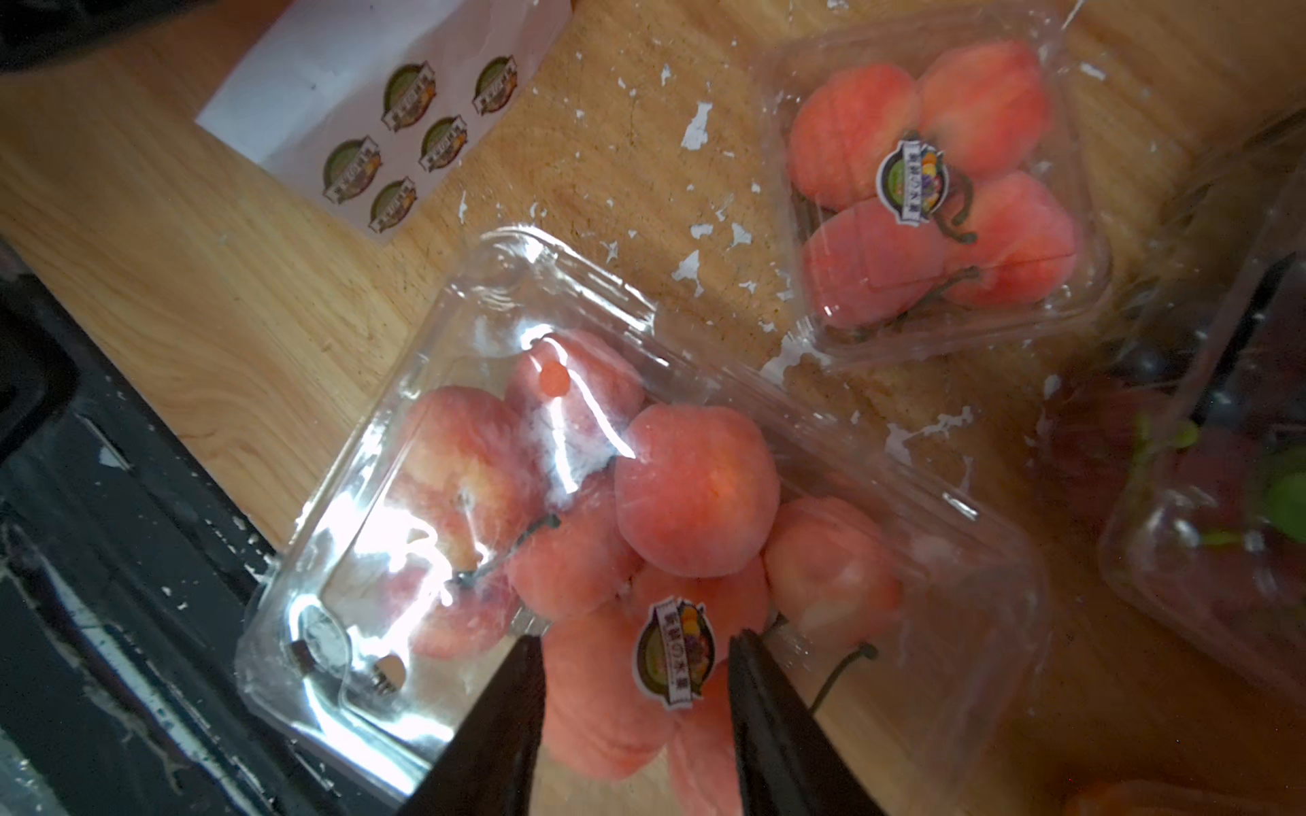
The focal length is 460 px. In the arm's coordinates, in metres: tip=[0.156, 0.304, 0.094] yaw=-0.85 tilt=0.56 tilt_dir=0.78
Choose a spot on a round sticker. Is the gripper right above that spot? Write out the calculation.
Round sticker: pixel (675, 650)
Spot straight below the gripper: (643, 633)
Offset right in the image: about 0.007 m
Offset up in the image: about -0.004 m
Image right, in the arm's axes = (cos(yaw), sin(yaw)) = (cos(-0.85), sin(-0.85)) = (0.660, -0.751)
Image up, in the arm's axes = (-sin(yaw), cos(yaw)) = (0.751, 0.660)
Move = offset right * image right + offset up * image up = 0.007 * (0.660, -0.751) + (-0.004) * (0.751, 0.660) = (0.002, -0.008) m
Target = tip + move = (0.156, 0.304) + (0.002, -0.008) = (0.158, 0.296) m
Distance to move = sqrt(0.002^2 + (-0.008)^2) = 0.008 m
Lined up (within 0.02 m)? 0.008 < 0.02, so yes
